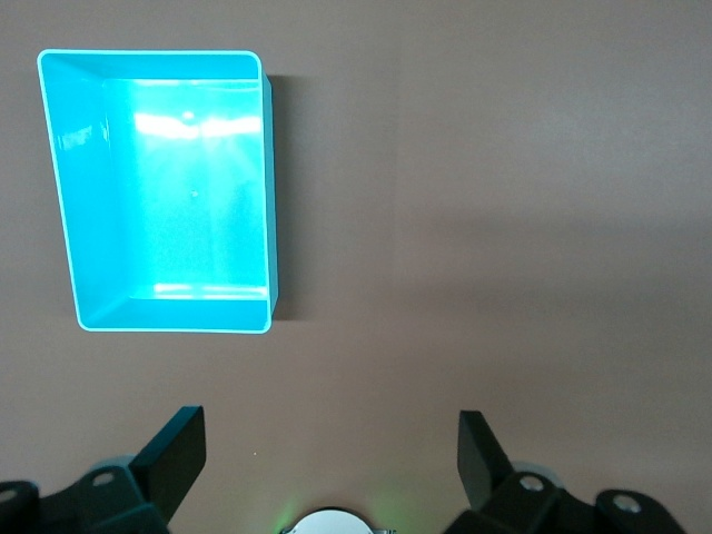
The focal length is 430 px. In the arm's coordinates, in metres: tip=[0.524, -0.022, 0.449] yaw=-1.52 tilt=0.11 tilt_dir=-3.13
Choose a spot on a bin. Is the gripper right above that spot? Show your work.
Bin: pixel (268, 200)
Going straight down, the gripper lands at: (353, 252)
Gap right in the image ≈ -0.101 m
Gap up in the image ≈ 0.076 m
Image right, in the arm's axes = (cos(yaw), sin(yaw)) = (cos(-1.52), sin(-1.52)) = (0.051, -0.999)
Image up, in the arm's axes = (-sin(yaw), cos(yaw)) = (0.999, 0.051)
Move = gap right × image right + gap up × image up = -0.101 × (0.051, -0.999) + 0.076 × (0.999, 0.051) = (0.071, 0.105) m
Goal = tip + move = (0.524, -0.022) + (0.071, 0.105) = (0.595, 0.083) m
Length of the move = √(0.071² + 0.105²) = 0.127 m
Lined up (within 0.02 m)? 0.127 ≥ 0.02, so no
